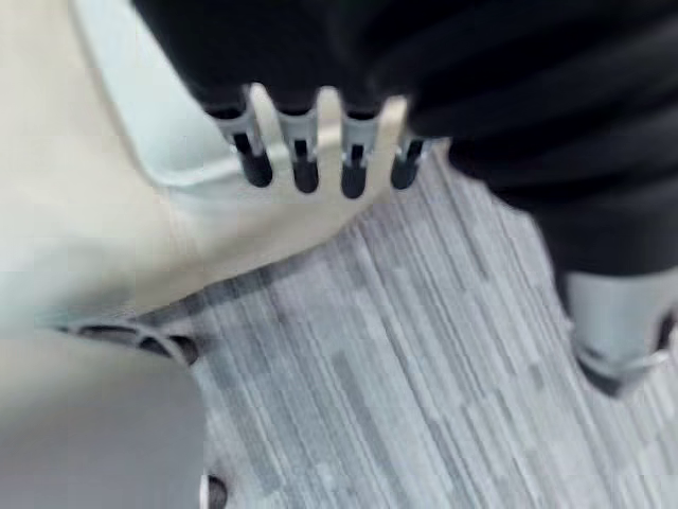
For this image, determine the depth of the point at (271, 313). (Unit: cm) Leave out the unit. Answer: 63
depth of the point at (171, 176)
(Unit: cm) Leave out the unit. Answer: 24
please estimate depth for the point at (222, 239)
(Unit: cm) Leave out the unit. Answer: 28
